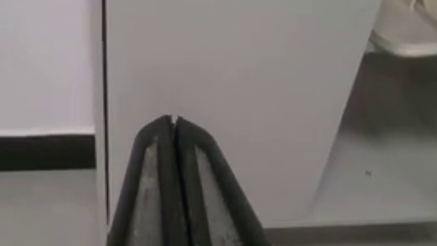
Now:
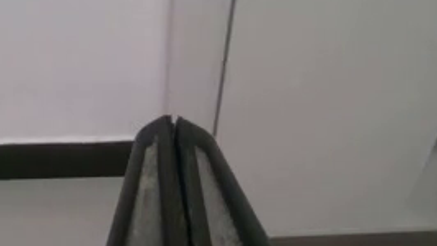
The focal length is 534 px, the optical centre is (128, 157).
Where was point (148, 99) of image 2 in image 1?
[77, 94]
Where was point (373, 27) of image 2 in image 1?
[255, 18]
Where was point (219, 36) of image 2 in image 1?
[96, 27]
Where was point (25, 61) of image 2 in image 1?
out of view
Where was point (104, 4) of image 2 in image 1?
out of view
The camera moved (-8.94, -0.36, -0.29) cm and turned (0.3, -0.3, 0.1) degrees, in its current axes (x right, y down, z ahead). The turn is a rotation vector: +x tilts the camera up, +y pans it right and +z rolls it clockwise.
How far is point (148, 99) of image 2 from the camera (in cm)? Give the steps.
Match in image 1: (77, 94)
Lens distortion: small
Corrected for the turn = (77, 94) rotated by (-0.3, 0.3, -0.1) degrees = (80, 97)
Parallax in x = 80 - 148 = -68 px
Pixels from centre = 80 - 128 = -48 px
Depth = (focal length · move right - pixels from centre · move ahead) / parallax = (534 · (-8.94) - (-48) · (-0.29)) / (-68) = (-4773.96 - 13.92) / (-68) = -4787.88 / (-68) = 70.4 cm
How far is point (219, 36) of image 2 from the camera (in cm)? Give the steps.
Match in image 1: (96, 27)
Lens distortion: small
Corrected for the turn = (96, 27) rotated by (-0.3, 0.3, -0.1) degrees = (99, 30)
Parallax in x = 99 - 219 = -120 px
Pixels from centre = 99 - 128 = -29 px
Depth = (focal length · move right - pixels from centre · move ahead) / parallax = (534 · (-8.94) - (-29) · (-0.29)) / (-120) = (-4773.96 - 8.41) / (-120) = -4782.37 / (-120) = 39.9 cm
